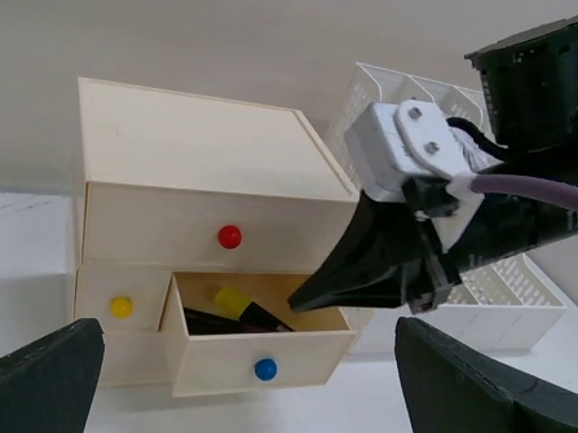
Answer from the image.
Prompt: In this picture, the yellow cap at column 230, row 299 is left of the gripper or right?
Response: left

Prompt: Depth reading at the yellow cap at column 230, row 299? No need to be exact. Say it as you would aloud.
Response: fifty centimetres

